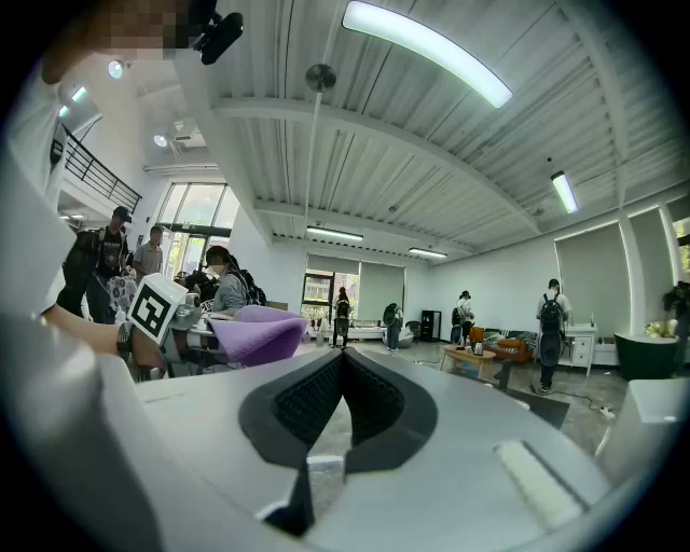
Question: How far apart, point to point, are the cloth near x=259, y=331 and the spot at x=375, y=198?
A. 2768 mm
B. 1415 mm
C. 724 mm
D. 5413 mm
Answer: A

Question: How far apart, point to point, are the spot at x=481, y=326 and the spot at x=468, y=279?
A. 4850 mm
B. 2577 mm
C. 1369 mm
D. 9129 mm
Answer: C

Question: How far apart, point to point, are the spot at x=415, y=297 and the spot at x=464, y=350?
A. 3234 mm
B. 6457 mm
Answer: A

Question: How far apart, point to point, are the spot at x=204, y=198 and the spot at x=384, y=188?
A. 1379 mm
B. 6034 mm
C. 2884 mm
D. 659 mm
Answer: B

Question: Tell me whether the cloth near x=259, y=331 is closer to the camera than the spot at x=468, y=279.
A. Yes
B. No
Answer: A

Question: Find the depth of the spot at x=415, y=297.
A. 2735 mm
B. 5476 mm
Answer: B

